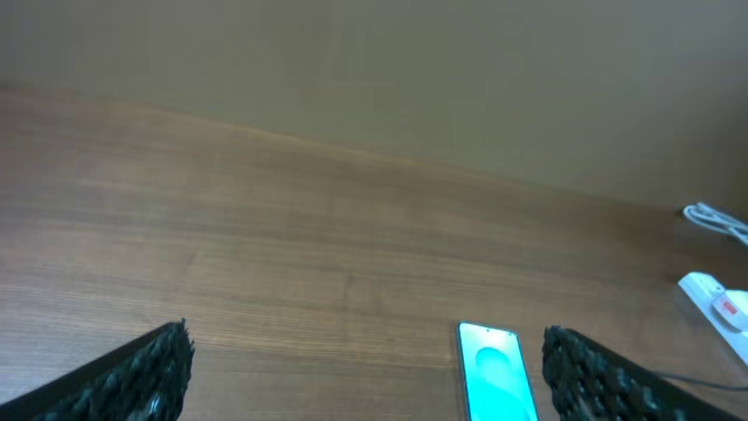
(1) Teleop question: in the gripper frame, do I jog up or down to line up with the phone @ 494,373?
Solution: Down.
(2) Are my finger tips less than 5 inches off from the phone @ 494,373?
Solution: No.
